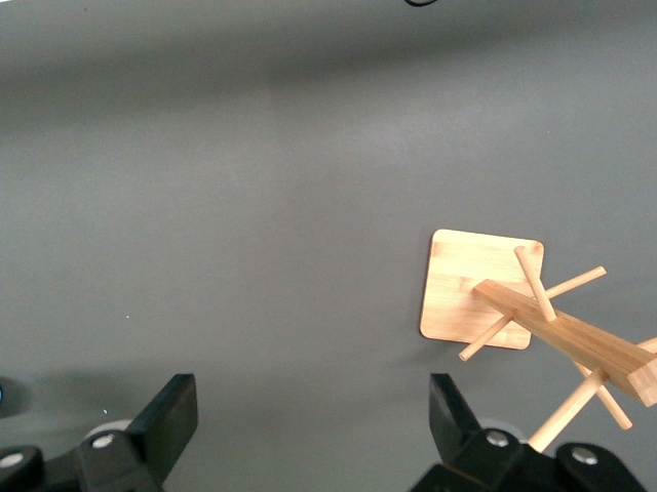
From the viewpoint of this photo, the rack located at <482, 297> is 54.1 centimeters away.
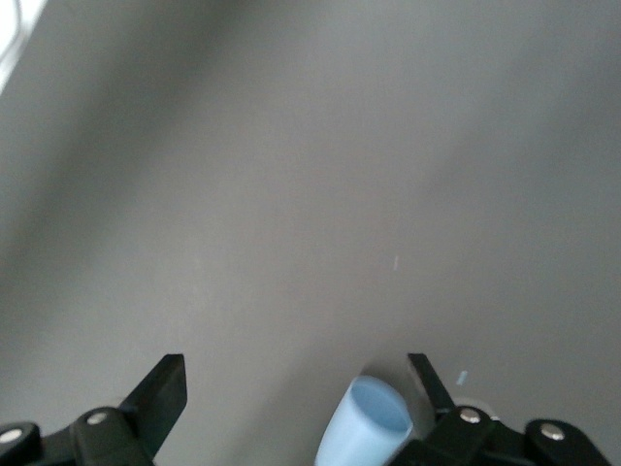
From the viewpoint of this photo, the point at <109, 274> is 45.8 centimeters away.
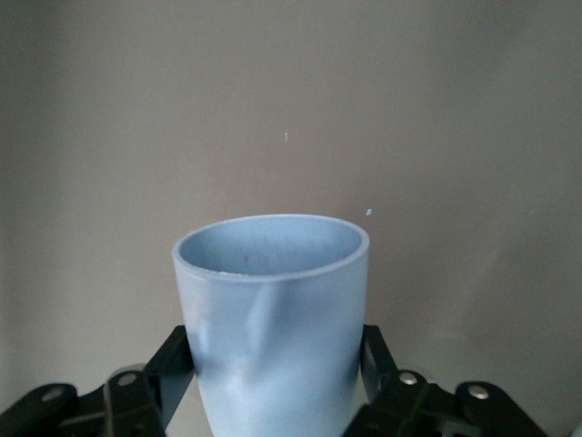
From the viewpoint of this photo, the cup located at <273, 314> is 10.7 centimeters away.
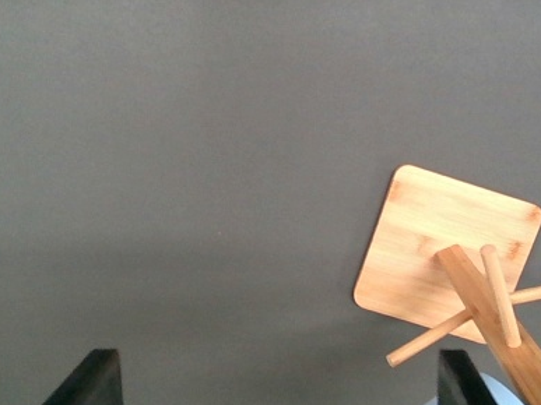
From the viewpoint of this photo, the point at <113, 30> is 54.9 centimeters away.
